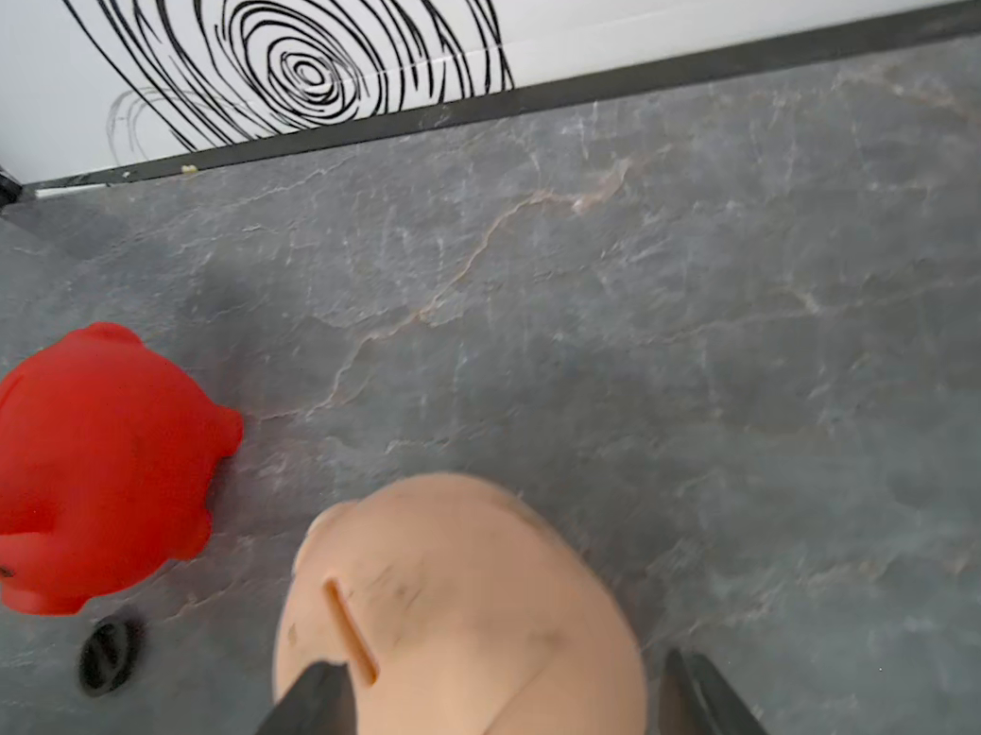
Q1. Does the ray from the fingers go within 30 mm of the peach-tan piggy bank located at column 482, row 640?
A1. No

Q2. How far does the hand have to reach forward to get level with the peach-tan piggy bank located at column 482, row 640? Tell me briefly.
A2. About 43 mm.

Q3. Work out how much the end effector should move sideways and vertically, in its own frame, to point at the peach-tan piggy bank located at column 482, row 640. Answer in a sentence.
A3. Move 11 mm left and 43 mm down.

